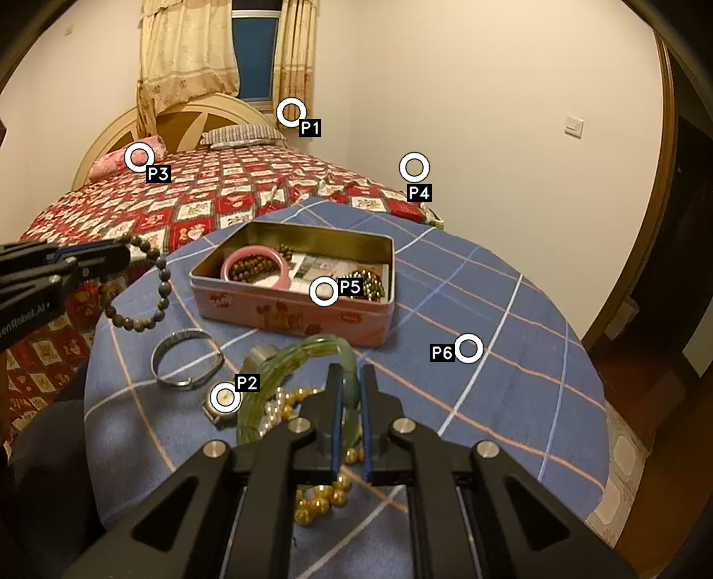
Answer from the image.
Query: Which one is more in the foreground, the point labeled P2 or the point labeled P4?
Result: the point labeled P2
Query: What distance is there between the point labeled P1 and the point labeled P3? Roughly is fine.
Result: 128 centimeters
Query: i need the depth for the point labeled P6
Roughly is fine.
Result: 26 centimeters
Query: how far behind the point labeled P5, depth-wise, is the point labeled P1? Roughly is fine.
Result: 154 centimeters
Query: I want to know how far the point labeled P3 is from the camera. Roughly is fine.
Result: 121 centimeters
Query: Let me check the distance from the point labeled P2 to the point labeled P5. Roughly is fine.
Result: 17 centimeters
